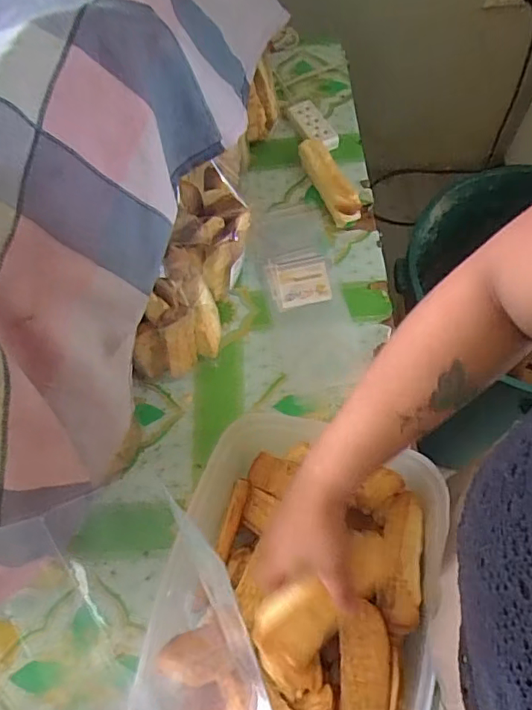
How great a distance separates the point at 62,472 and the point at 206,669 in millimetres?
217

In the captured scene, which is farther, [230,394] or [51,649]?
[230,394]

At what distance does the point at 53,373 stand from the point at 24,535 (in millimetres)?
139

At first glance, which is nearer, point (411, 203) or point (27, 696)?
point (27, 696)

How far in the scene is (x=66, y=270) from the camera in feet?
1.50

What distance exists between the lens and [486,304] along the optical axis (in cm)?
33.8

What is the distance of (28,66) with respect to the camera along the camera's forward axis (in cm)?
42.0

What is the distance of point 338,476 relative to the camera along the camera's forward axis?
0.40 m

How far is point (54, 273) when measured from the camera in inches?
17.63

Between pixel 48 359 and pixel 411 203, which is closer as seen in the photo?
pixel 48 359

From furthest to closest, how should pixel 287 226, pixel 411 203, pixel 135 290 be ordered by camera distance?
pixel 411 203, pixel 287 226, pixel 135 290

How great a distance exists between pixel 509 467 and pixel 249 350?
0.54 m

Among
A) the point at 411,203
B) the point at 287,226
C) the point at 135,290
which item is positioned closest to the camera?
the point at 135,290

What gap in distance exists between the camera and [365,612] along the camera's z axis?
0.50 m

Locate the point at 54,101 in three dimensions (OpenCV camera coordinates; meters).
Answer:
(-0.168, -0.201, 0.438)

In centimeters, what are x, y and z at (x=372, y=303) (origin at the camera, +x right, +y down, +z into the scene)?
(14.6, -7.1, 75.8)

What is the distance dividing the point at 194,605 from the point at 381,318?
0.42m

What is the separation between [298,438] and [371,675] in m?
0.22

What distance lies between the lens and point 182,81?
1.736 ft

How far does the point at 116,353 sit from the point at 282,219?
15.21 inches

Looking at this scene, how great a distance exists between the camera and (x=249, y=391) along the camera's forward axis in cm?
72.4

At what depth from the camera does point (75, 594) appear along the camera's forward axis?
0.62 metres

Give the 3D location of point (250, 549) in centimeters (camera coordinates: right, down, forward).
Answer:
(-1.7, 21.1, 59.8)
